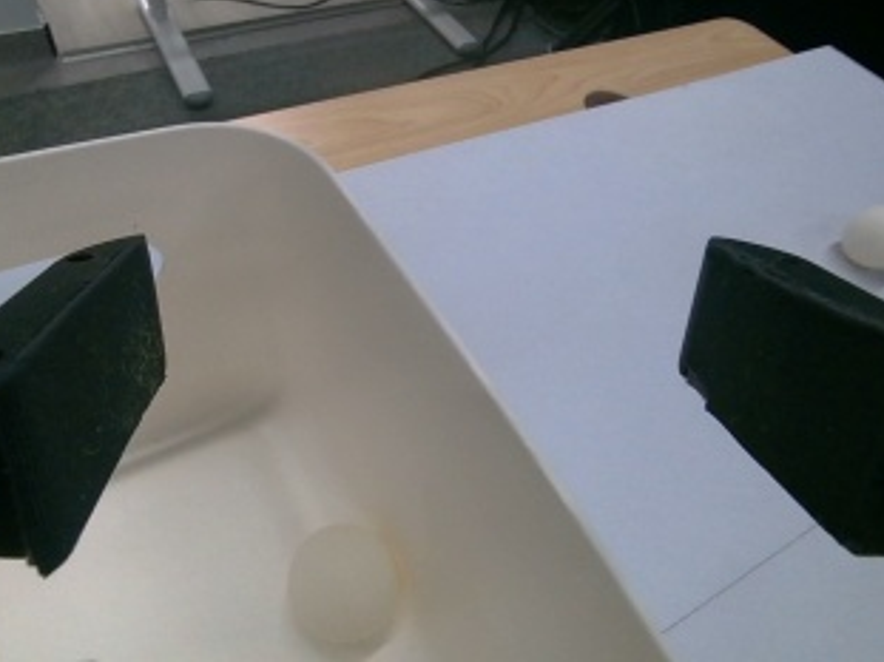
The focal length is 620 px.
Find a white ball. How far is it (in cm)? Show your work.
Pixel: (882, 231)
Edges: (882, 205), (882, 268)
Apparent size = 268 − 205 = 63 px
Actual size ≈ 3.8 cm
Distance from the camera = focal length × actual size ÷ apparent size = 620 × 3.8 ÷ 63 = 37.4 cm
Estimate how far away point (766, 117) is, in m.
0.494
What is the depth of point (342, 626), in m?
0.235
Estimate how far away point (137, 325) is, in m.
0.091
